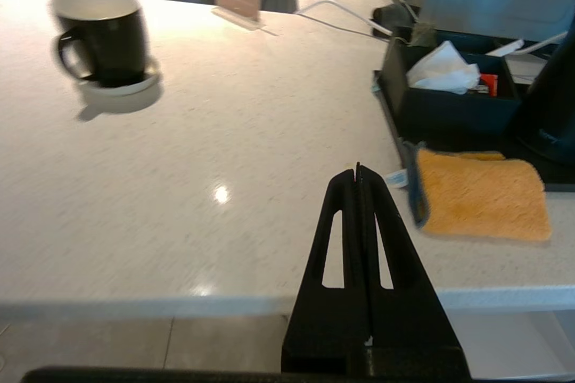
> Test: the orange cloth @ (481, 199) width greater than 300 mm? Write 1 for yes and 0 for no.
0
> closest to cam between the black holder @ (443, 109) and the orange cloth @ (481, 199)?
the orange cloth
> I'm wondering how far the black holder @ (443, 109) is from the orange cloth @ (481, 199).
13.5 cm
